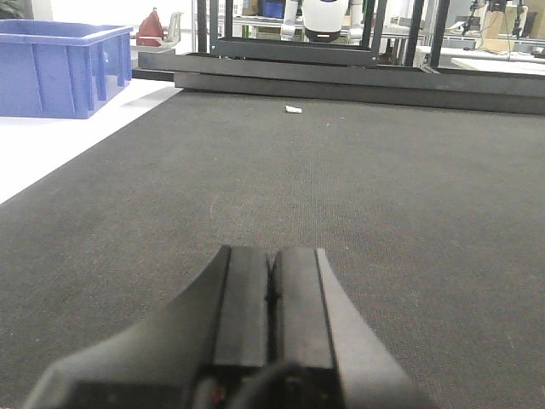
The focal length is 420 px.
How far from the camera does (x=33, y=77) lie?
0.836m

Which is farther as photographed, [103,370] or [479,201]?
[479,201]

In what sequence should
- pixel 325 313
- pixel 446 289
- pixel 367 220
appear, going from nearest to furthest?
pixel 325 313
pixel 446 289
pixel 367 220

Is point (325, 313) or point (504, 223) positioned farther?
point (504, 223)

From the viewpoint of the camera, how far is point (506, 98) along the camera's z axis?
3.396 ft

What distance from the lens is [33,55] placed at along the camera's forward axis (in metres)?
0.820

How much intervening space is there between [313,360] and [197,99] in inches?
37.06

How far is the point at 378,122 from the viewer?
85.3 cm

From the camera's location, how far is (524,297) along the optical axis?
1.115 feet

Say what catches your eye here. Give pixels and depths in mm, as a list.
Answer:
- blue plastic bin (64,67): 832 mm

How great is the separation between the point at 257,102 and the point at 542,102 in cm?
69.7

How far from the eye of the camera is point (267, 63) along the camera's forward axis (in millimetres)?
1019

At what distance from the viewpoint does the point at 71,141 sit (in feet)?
2.444

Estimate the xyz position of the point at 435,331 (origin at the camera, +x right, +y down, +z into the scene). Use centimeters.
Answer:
(12.2, 10.3, 29.9)

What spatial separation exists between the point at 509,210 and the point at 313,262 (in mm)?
476

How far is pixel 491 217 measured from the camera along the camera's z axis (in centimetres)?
47.2

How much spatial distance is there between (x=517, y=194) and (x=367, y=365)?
0.560 meters

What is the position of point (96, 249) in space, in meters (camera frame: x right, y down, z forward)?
(-0.147, 0.057, 0.375)
